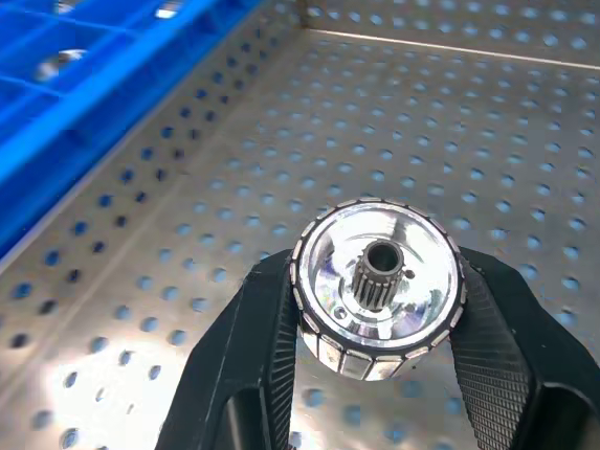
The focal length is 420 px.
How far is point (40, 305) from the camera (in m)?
0.175
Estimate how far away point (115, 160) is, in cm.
19.0
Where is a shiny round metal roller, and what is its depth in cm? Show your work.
Location: (379, 291)
Edge pixels: (298, 303), (461, 271)
Apparent size = √((461 - 298)² + (303 - 271)²) = 166 px
True size ≈ 3.4 cm
Depth = focal length × true size / apparent size = 420 × 3.4 / 166 = 8.6 cm
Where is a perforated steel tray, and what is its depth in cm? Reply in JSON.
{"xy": [374, 85], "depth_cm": 26.4}
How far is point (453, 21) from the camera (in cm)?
26.4
